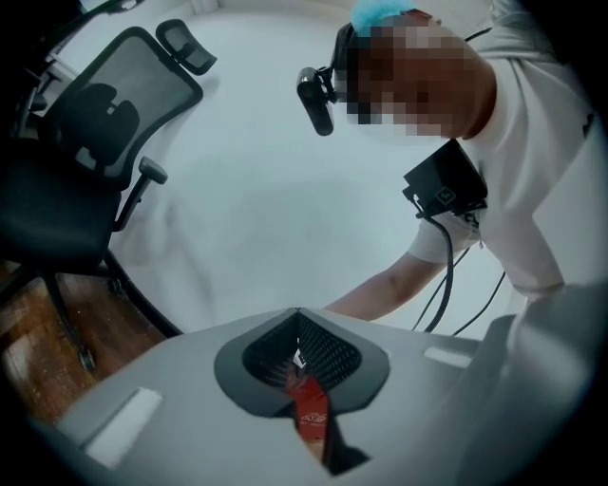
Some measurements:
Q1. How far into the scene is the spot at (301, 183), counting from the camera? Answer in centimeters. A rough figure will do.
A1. 42cm

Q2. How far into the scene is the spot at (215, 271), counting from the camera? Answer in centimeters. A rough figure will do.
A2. 41cm

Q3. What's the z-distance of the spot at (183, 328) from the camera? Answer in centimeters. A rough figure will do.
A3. 41cm

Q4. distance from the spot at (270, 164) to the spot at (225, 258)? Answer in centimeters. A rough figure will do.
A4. 32cm

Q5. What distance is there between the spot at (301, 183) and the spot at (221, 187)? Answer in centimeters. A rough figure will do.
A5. 25cm

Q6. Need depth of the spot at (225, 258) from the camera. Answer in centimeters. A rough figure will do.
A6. 41cm

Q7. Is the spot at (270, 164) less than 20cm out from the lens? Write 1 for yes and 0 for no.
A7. 0

